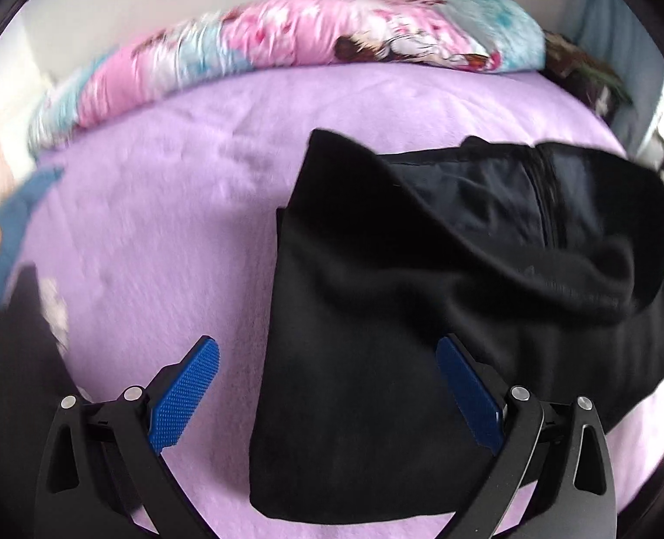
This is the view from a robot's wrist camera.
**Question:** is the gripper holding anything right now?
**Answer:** No, the jaws are open with nothing gripped between them.

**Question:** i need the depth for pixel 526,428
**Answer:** 4.9 centimetres.

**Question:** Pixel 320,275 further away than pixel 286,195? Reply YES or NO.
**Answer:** NO.

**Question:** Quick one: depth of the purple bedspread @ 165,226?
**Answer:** 31.3 centimetres.

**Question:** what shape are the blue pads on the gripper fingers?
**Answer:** They're roughly rectangular, flat pads.

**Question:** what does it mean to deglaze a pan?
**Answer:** loosening browned bits with liquid

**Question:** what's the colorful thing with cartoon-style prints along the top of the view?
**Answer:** rolled or bunched printed fabric

